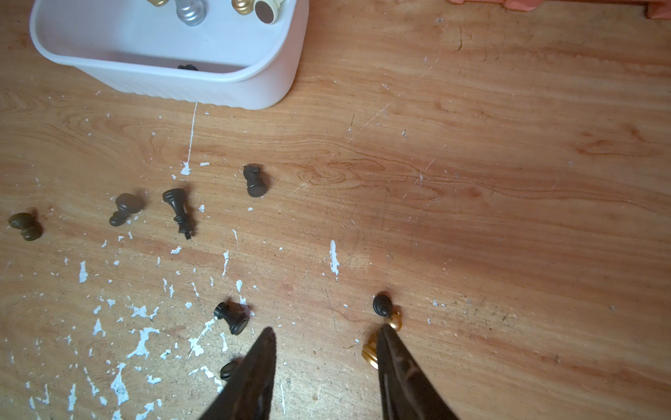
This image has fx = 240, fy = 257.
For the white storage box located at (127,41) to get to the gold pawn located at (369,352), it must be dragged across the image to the right.
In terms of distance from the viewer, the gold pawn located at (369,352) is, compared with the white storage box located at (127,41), closer.
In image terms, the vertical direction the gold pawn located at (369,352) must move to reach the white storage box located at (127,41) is up.
